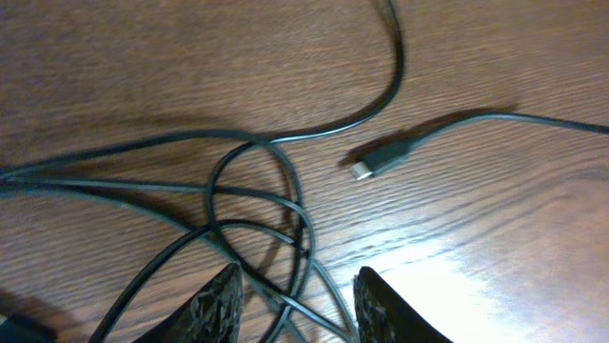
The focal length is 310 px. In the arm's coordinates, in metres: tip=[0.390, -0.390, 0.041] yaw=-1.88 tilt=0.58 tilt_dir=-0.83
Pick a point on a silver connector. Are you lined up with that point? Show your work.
Silver connector: at (360, 171)
Going straight down, the gripper lands at: (271, 251)
Gap right in the image ≈ 0.041 m
Gap up in the image ≈ 0.037 m
Image right, in the arm's axes = (cos(yaw), sin(yaw)) = (cos(-1.88), sin(-1.88)) = (-0.304, -0.953)
Image up, in the arm's axes = (-sin(yaw), cos(yaw)) = (0.953, -0.304)
Move = gap right × image right + gap up × image up = 0.041 × (-0.304, -0.953) + 0.037 × (0.953, -0.304) = (0.023, -0.050) m
New position = tip + move = (0.390, -0.390) + (0.023, -0.050) = (0.413, -0.440) m
Length of the move = √(0.023² + (-0.050)²) = 0.055 m
Lined up (within 0.02 m)? 0.055 ≥ 0.02, so no
